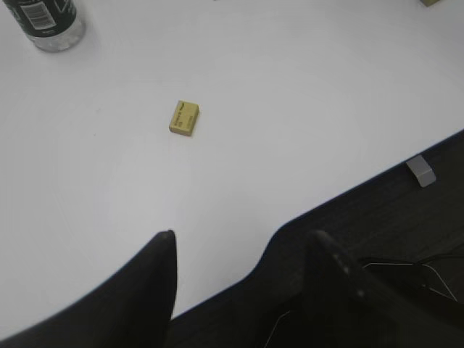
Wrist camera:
left or right to line up w/ the eraser? Reply in plain English.
Going by the photo, left.
Measured only along the gripper's pointing direction, how far away from the fingertips is the eraser? Reply in plain English.
Approx. 24.2 centimeters.
